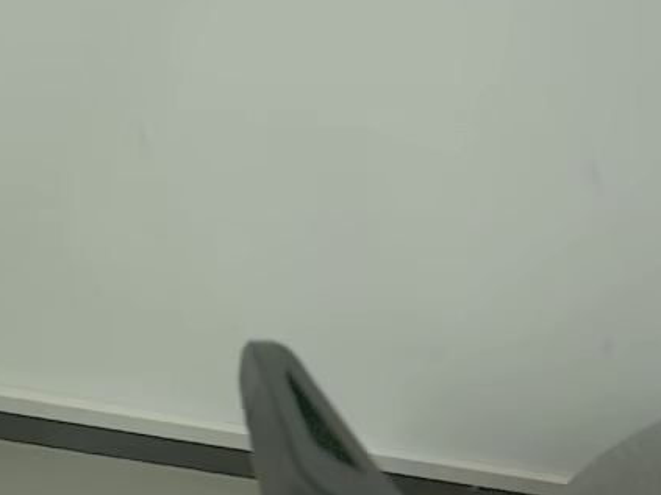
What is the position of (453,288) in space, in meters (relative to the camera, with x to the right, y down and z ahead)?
(0.120, 0.043, 0.863)

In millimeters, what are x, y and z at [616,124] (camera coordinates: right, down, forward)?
(252, -111, 828)

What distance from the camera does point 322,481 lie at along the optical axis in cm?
8.3

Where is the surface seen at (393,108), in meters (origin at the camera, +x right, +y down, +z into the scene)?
(0.052, -0.124, 0.752)

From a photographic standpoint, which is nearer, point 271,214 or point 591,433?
point 271,214

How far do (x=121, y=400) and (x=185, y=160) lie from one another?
0.283 metres

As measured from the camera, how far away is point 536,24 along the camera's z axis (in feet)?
2.487

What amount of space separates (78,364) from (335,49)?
0.395 m

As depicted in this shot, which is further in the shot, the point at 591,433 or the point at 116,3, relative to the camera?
the point at 591,433

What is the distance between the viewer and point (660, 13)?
0.788m

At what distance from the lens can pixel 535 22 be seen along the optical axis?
2.480 ft

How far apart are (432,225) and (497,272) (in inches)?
3.82

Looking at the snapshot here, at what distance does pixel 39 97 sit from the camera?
0.641 meters

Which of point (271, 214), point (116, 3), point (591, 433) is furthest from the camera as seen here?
point (591, 433)

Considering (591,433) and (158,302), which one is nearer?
(158,302)

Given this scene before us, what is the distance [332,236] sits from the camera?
793 millimetres

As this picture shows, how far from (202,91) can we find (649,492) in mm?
476

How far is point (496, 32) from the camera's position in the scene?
2.460ft

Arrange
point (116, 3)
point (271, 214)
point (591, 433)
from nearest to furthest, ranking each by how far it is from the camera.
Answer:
point (116, 3), point (271, 214), point (591, 433)

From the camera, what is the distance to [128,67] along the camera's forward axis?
657 mm

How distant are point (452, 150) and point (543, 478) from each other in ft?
1.505

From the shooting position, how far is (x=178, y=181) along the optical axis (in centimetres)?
71.7

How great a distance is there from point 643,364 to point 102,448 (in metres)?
0.609
